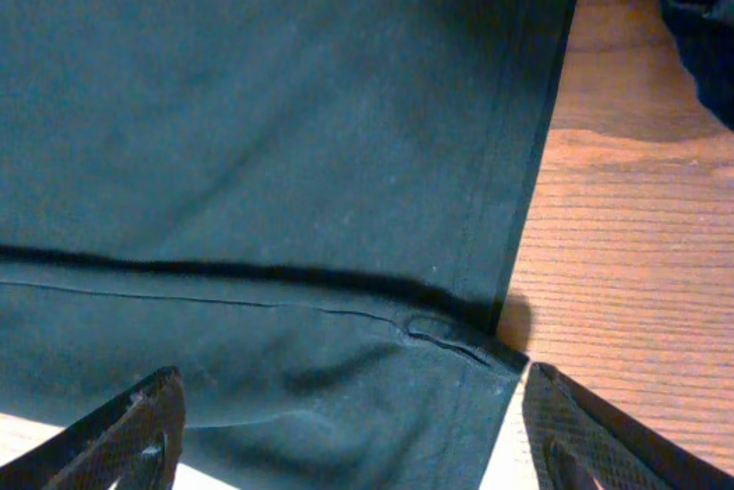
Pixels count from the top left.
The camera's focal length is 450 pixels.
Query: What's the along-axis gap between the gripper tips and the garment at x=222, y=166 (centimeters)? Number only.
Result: 13.8
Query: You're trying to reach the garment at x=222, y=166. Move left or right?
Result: left
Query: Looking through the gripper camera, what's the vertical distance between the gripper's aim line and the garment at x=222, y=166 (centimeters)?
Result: up 1.2
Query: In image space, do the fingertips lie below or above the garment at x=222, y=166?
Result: below
